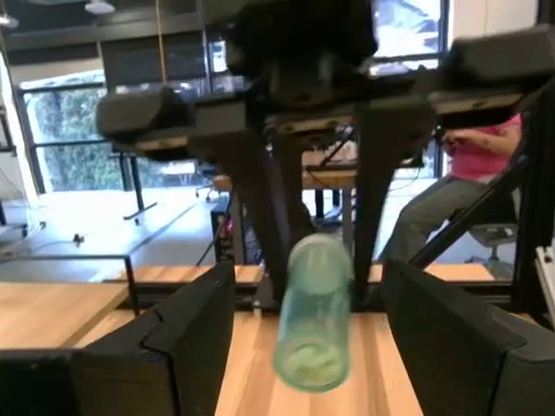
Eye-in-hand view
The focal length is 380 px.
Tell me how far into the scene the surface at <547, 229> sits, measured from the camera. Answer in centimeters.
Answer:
Around 53.2 cm.
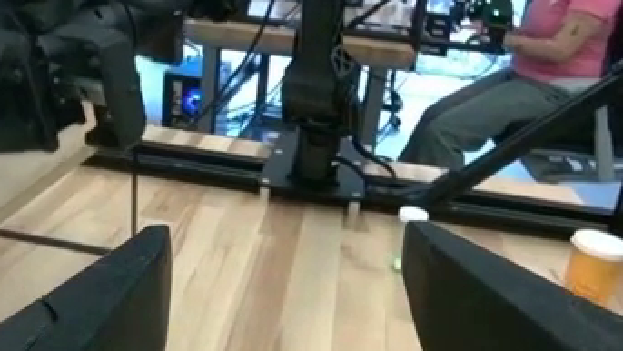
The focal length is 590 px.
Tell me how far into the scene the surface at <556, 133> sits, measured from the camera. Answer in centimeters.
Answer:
Around 68.1 cm.
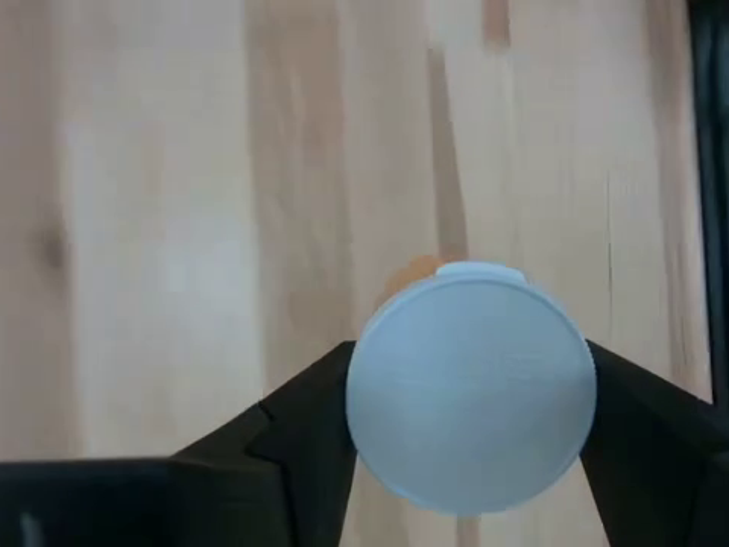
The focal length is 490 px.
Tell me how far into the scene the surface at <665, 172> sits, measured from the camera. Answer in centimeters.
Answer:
Around 24.2 cm.
